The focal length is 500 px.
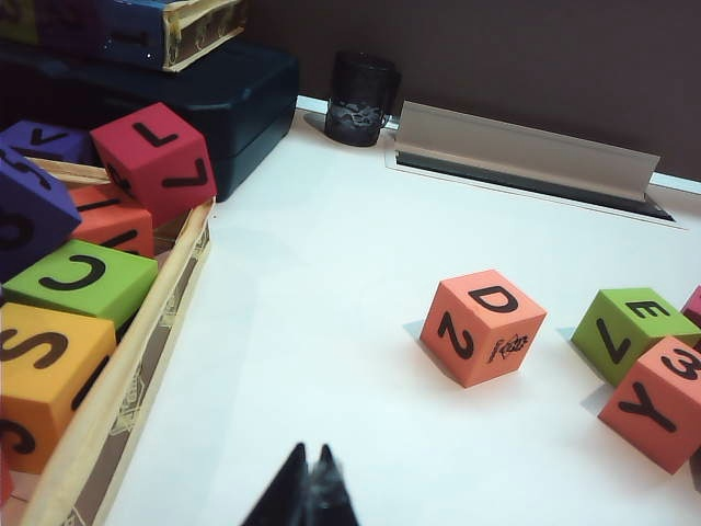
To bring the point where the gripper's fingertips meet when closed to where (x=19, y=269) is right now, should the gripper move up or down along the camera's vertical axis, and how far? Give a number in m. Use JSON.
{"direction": "up", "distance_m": 0.036}

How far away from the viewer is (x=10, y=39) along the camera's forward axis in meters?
0.42

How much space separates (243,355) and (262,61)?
359 mm

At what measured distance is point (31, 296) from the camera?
236 millimetres

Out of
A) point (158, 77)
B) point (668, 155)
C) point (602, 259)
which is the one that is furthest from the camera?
point (668, 155)

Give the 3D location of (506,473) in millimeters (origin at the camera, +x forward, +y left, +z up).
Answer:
(269, -79, -113)

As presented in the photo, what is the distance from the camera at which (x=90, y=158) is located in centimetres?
39.8

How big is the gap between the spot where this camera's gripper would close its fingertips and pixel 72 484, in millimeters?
125

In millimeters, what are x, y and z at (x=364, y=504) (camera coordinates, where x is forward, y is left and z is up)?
(238, -2, -115)

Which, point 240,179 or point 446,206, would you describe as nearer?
point 240,179

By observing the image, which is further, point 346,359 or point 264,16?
point 264,16

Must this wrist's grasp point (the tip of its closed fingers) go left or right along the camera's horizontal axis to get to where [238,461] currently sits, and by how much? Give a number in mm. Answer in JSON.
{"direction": "left", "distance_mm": 50}

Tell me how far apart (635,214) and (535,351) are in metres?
0.39

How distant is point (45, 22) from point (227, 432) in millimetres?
380

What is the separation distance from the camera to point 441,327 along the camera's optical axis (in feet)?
1.07

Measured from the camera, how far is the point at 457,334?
0.32 meters

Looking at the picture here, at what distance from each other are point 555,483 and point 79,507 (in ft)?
0.75

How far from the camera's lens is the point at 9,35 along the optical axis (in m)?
0.42

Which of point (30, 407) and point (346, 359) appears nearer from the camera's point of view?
point (30, 407)

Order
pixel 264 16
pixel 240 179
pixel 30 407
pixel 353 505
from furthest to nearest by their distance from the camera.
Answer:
1. pixel 264 16
2. pixel 240 179
3. pixel 353 505
4. pixel 30 407

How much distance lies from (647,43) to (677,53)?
0.04 m

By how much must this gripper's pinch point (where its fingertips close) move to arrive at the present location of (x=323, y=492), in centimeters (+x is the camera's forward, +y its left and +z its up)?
(-1.2, -0.3, 0.0)

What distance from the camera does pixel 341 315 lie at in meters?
0.35

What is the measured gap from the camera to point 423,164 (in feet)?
2.10

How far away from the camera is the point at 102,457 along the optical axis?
0.673ft

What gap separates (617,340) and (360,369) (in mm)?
180

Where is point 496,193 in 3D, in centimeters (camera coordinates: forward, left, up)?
(61.0, -16.8, 8.7)
